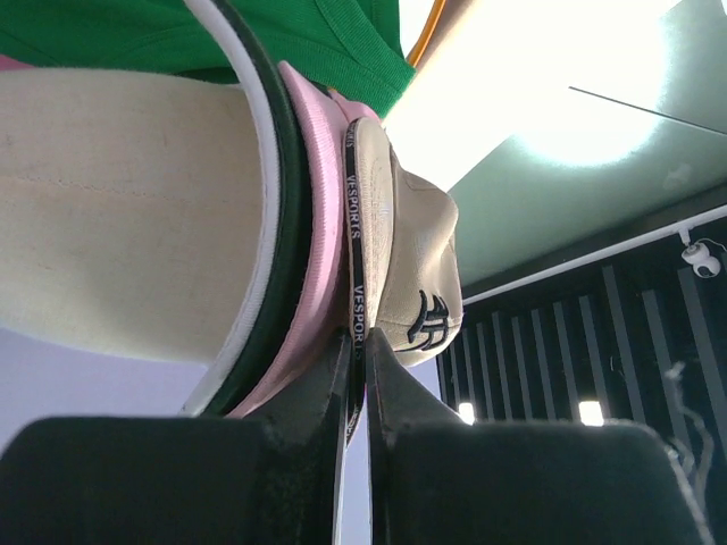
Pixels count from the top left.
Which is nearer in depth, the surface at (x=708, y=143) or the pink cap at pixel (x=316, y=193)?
The pink cap at pixel (x=316, y=193), by the look of it.
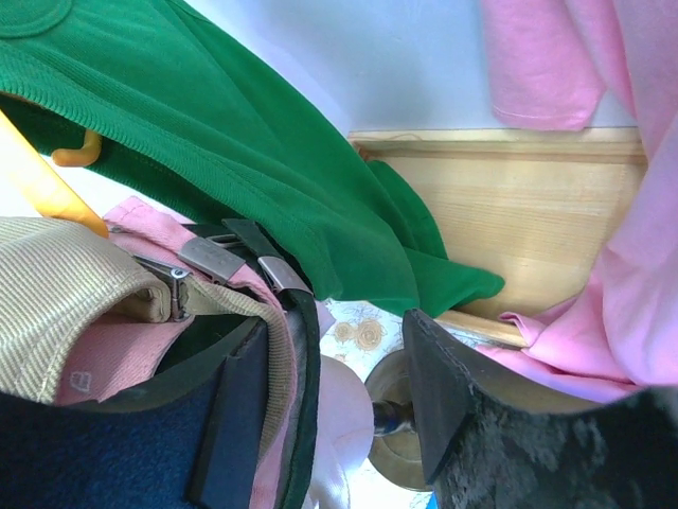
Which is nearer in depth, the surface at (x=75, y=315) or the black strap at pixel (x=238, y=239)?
The surface at (x=75, y=315), by the look of it.
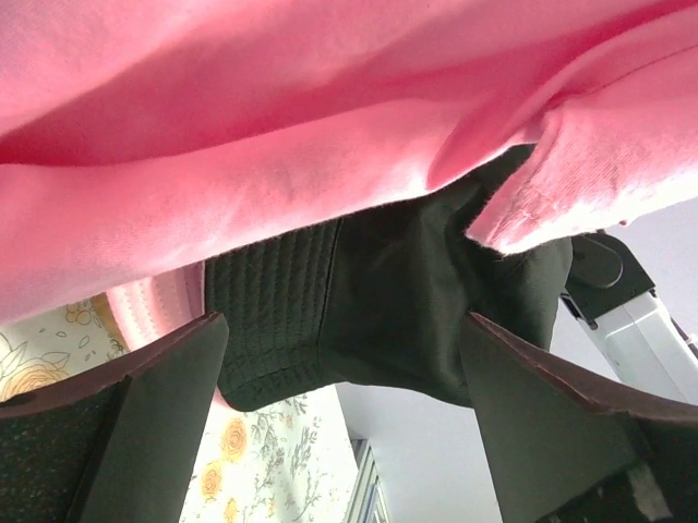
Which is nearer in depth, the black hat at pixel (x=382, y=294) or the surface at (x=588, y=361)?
The black hat at pixel (x=382, y=294), by the look of it.
